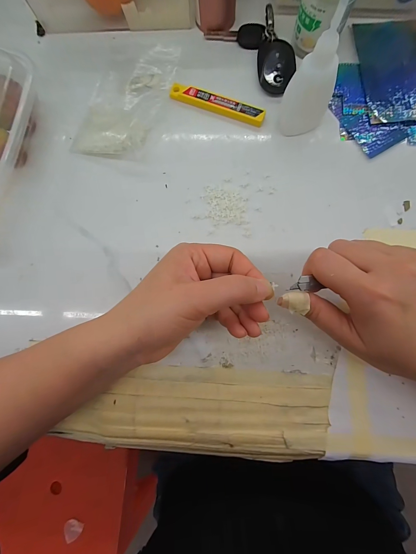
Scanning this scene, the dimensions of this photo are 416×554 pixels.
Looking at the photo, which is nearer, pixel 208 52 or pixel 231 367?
pixel 231 367

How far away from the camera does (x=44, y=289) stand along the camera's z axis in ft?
0.851

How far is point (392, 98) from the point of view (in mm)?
257

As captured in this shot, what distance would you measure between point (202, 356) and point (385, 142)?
276 mm

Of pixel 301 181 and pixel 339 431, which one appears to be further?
pixel 301 181

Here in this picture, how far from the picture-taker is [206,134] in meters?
0.263

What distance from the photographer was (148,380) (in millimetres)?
229

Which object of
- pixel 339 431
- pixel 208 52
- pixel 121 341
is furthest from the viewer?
pixel 208 52

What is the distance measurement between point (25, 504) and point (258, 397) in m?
0.545

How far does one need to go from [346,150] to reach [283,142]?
6.4 centimetres

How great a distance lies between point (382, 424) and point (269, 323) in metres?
0.125

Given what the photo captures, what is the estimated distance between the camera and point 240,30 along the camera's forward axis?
27.7cm

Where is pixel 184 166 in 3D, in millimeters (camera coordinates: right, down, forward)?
(-24, -114, 261)

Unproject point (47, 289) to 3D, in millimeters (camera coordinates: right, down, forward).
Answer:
(-164, 12, 259)

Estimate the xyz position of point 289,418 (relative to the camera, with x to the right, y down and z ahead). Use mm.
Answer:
(67, 117, 211)

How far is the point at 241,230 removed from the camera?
246 millimetres

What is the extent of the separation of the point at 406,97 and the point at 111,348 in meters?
0.359

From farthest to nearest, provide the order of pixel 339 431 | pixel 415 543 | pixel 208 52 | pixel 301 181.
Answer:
pixel 415 543 → pixel 208 52 → pixel 301 181 → pixel 339 431

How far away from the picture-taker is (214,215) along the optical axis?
9.85 inches

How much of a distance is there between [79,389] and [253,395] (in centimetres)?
13.7

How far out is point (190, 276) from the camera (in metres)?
0.179

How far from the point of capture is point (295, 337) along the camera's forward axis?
22.9 cm

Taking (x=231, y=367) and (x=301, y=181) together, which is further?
(x=301, y=181)
